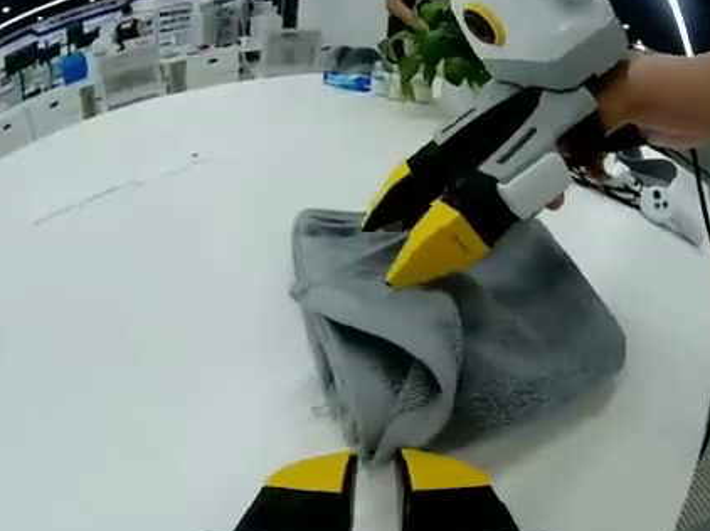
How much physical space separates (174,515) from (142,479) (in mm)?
25

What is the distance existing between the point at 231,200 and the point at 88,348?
0.656ft

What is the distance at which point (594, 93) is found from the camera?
12.8cm

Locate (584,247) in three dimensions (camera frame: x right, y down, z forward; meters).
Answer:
(0.242, -0.023, 0.323)

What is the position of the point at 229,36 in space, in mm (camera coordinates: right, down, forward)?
(-1187, -2097, 2629)

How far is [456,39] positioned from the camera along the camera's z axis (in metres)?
0.545

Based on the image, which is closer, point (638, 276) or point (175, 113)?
point (638, 276)

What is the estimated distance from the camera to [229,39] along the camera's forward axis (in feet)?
8.654

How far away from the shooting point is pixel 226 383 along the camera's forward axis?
7.07 inches

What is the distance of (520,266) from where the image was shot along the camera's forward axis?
0.671 ft

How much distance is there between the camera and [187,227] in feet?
0.974

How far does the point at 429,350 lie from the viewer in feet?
0.447

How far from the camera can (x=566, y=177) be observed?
135 millimetres

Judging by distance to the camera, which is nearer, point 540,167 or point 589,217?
point 540,167

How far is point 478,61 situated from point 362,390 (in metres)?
0.629

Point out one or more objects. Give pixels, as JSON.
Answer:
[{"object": "folded grey towel", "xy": [461, 328]}]

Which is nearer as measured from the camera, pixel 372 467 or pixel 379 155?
pixel 372 467

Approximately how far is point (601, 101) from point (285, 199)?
11.17 inches
